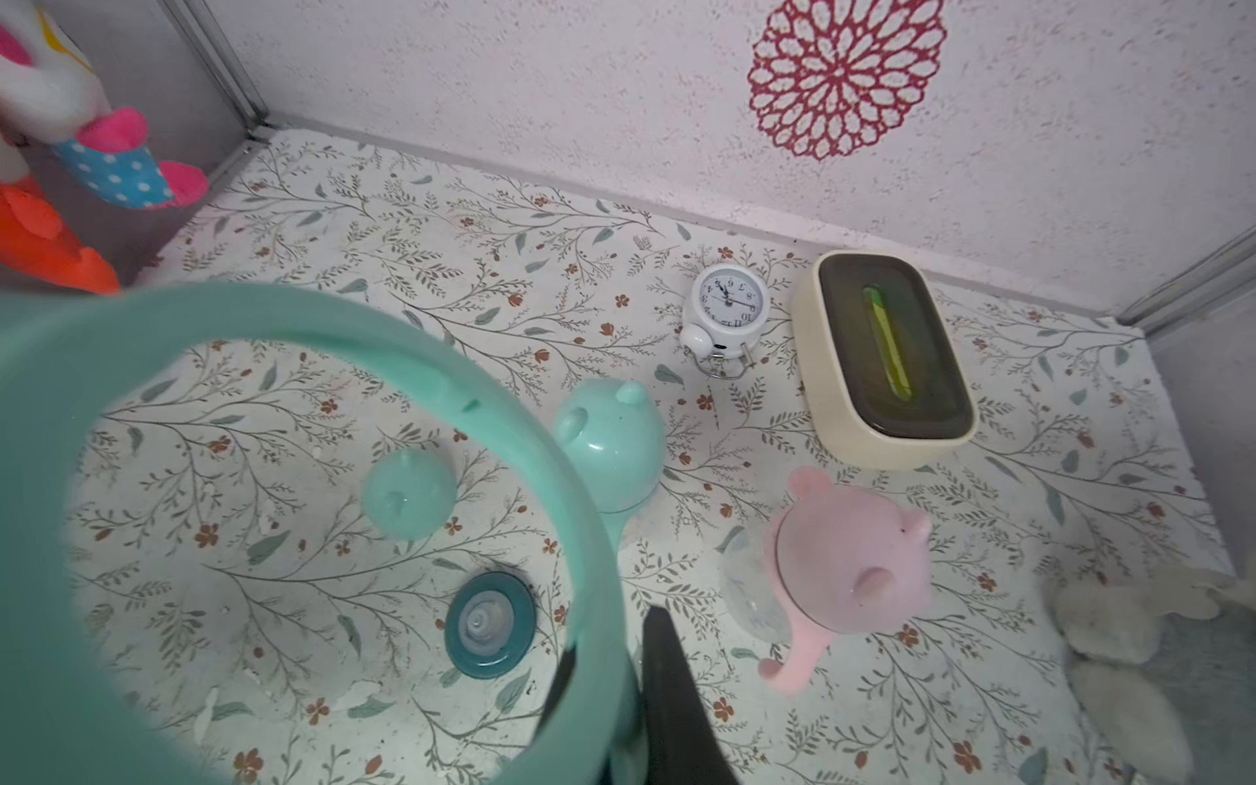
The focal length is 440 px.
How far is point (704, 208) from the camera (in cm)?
59.5
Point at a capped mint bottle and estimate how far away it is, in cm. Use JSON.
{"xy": [608, 449], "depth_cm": 22.9}
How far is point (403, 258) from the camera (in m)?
0.508
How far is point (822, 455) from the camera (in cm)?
42.7
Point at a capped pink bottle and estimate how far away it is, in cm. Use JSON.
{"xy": [850, 550], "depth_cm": 21.2}
